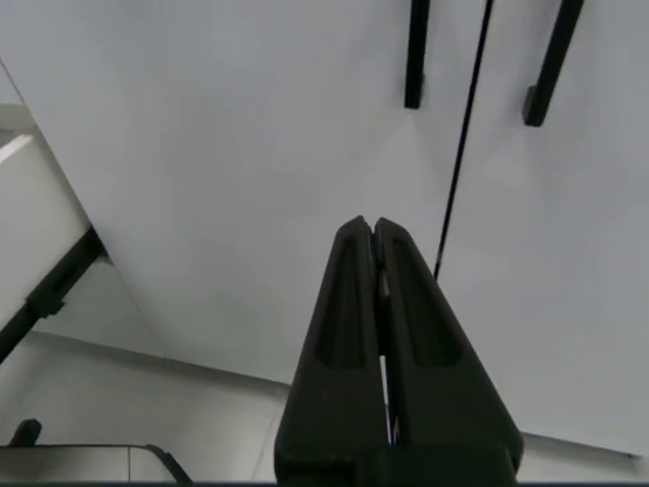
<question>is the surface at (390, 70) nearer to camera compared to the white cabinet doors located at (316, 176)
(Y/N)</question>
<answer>Y</answer>
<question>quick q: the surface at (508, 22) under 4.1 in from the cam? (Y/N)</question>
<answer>N</answer>
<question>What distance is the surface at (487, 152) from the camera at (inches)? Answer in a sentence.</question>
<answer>The surface at (487, 152) appears at a camera distance of 12.7 in.</answer>
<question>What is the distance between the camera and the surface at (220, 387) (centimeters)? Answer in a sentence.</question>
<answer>In camera coordinates, the surface at (220, 387) has a depth of 77.6 cm.</answer>
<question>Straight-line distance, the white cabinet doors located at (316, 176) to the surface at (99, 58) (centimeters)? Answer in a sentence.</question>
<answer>From the white cabinet doors located at (316, 176) to the surface at (99, 58) it is 19.3 cm.</answer>
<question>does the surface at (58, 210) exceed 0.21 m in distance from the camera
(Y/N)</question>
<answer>Y</answer>
